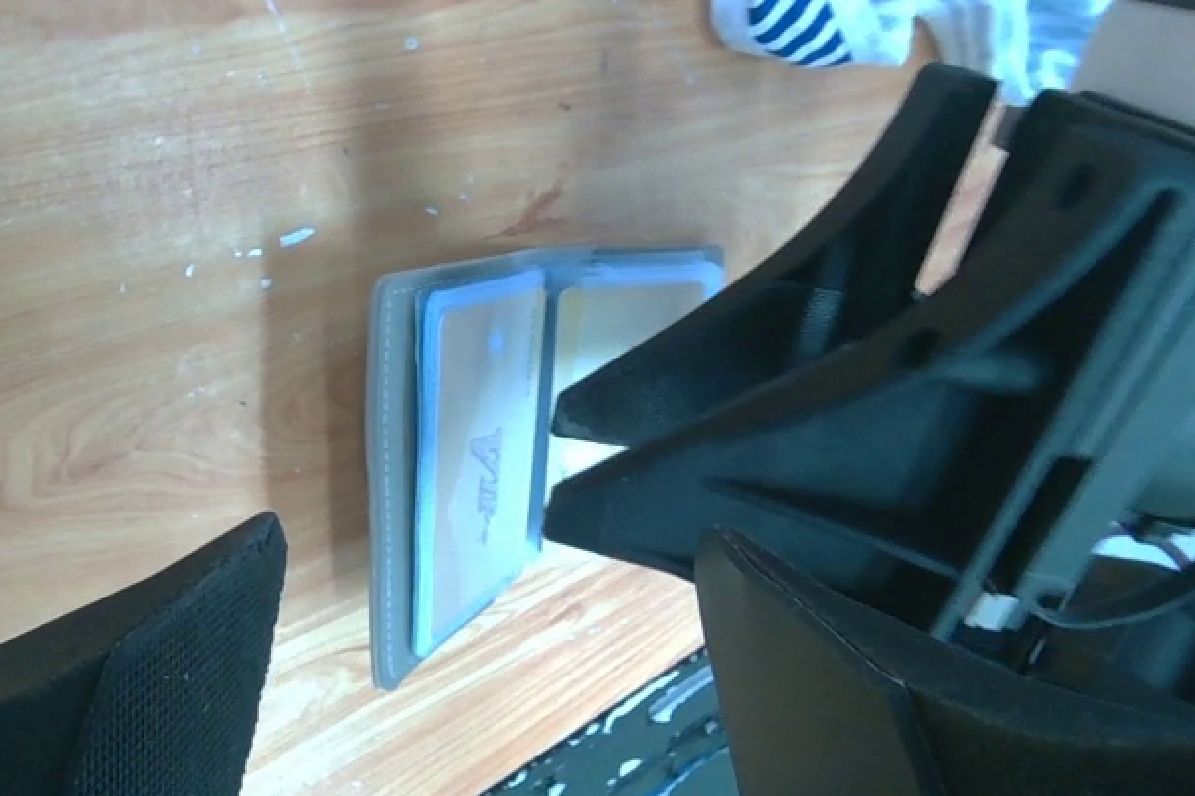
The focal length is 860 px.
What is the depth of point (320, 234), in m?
0.21
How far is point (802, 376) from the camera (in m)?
0.16
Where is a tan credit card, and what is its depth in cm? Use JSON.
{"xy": [482, 318], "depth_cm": 21.4}
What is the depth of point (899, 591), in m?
0.17
